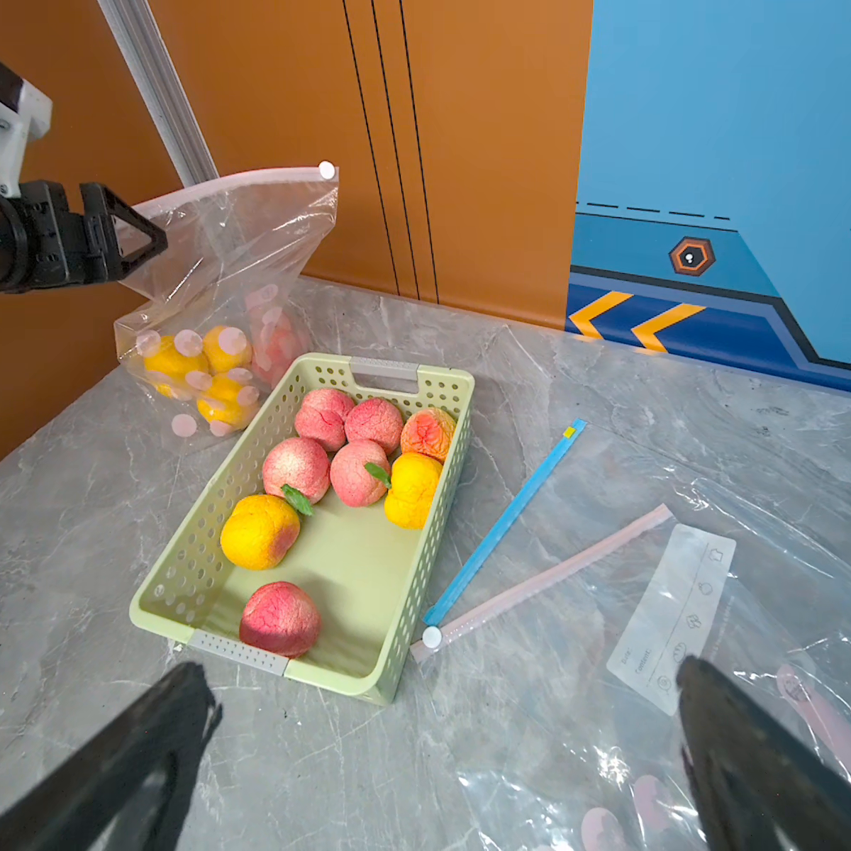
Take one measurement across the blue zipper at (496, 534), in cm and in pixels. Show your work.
Real size ~ 26.6 cm
Edges: (427, 625), (583, 420)
Size in pixels = sqrt((583 - 427)**2 + (625 - 420)**2) = 258 px
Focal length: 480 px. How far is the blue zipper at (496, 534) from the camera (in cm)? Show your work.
Distance = focal length * real size / size in pixels = 480 * 26.6 / 258 = 49.5 cm
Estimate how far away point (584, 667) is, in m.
0.377
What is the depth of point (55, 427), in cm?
63.7
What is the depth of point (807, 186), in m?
0.450
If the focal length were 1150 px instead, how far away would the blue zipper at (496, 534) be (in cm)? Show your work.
Distance = focal length * real size / size in pixels = 1150 * 26.6 / 258 = 118.6 cm
